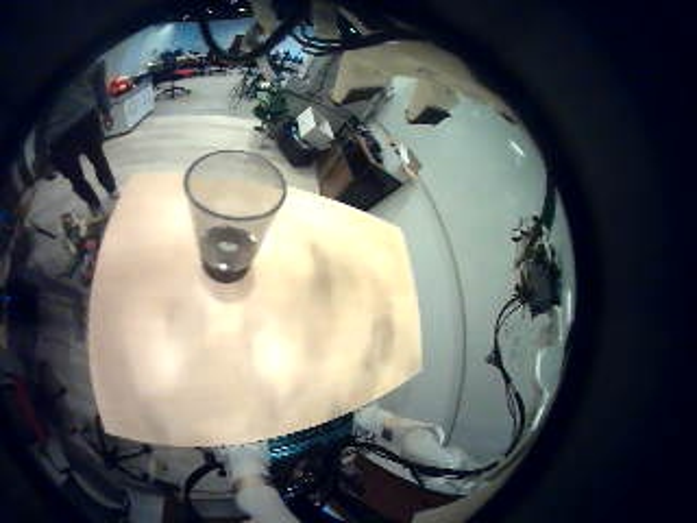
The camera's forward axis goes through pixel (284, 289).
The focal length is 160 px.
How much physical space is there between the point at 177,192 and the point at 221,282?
0.987 ft

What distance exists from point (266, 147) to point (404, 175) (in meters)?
1.474

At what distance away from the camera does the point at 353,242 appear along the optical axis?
565 mm

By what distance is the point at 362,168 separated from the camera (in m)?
1.036

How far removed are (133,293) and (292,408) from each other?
48.0 cm

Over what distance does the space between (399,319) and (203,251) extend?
0.727m

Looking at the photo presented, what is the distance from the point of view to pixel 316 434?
1.383 ft

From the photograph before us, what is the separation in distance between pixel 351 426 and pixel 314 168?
2.324m

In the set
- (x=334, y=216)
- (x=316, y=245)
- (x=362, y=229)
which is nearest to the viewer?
(x=316, y=245)

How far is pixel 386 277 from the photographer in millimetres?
601

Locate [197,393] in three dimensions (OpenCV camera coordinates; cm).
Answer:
(-19.2, 23.1, 29.8)

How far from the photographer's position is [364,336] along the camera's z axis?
0.496 m

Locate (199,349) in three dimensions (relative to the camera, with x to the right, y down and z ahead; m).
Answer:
(-0.185, 0.132, 0.322)

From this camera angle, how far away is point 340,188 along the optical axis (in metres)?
1.265

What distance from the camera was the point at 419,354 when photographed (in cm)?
61.4

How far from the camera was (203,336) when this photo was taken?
0.332 meters

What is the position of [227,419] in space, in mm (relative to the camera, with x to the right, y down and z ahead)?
(-131, 304, 306)

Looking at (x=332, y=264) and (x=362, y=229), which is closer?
(x=332, y=264)

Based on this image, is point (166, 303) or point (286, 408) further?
point (286, 408)

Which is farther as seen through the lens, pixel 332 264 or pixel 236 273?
pixel 332 264

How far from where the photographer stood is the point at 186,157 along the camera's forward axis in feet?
3.629

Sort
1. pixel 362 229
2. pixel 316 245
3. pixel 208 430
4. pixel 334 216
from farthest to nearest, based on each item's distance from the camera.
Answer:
1. pixel 362 229
2. pixel 334 216
3. pixel 316 245
4. pixel 208 430

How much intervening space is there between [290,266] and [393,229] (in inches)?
25.65
